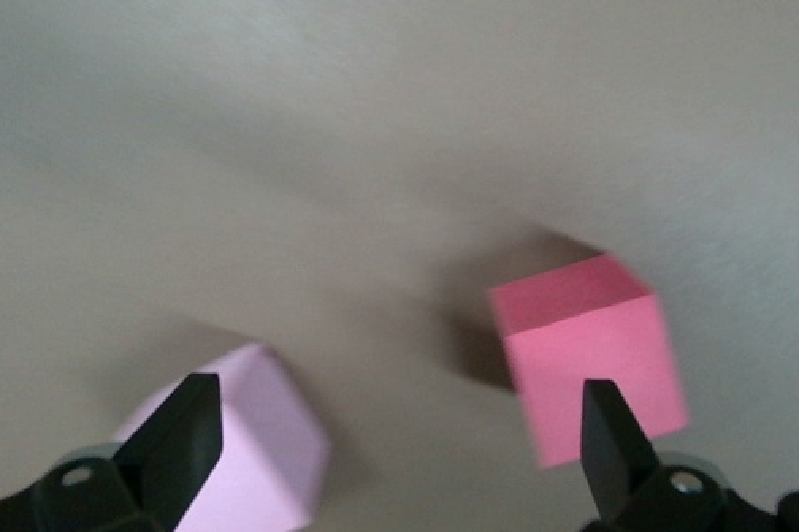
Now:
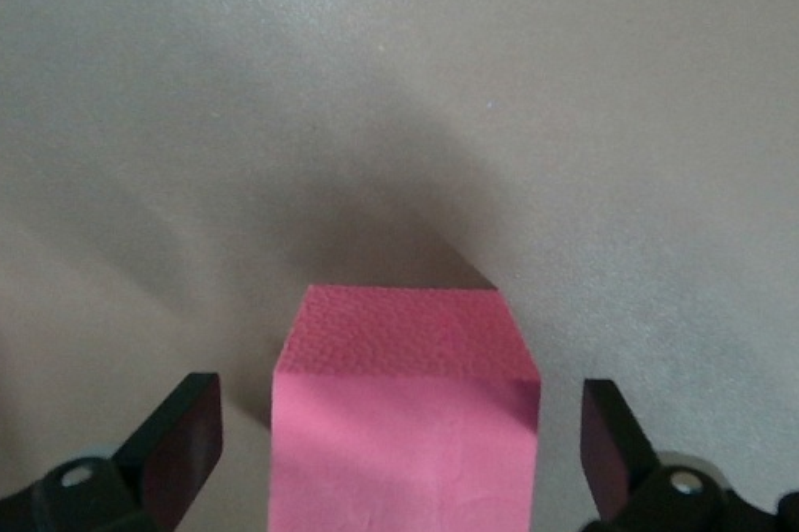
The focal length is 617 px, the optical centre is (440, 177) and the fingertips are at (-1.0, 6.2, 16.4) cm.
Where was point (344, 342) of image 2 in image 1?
[534, 310]
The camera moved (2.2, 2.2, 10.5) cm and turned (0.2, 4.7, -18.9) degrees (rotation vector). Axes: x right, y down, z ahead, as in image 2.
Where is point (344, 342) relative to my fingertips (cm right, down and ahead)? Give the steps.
Same point in image 1: (534, 310)
Lens distortion: small
Without the rotation = (534, 310) rotated by (-0.2, -4.7, 18.9) degrees = (436, 326)
Parallax in x = 436 - 344 = 92 px
Pixels from centre = 436 - 440 = -4 px
Depth = (focal length × move right - pixels from centre × move ahead) / parallax = (617 × 2.2 - (-4) × 10.5) / 92 = (1357.4 - (-42)) / 92 = 1399.4 / 92 = 15.2 cm
Right of the camera = (x - centre x) × depth / focal length = (344 - 440) × 15.2 / 617 = -2.4 cm
Down from the camera = (y - centre y) × depth / focal length = (342 - 177) × 15.2 / 617 = 4.1 cm
From the fingertips = (right, down, depth) - fingertips = (-2.4, 4.1, 15.2) - (-1.0, 6.2, 16.4) = (-1.4, -2.1, -1.2) cm
If I closed now, would that point be between the fingertips? no
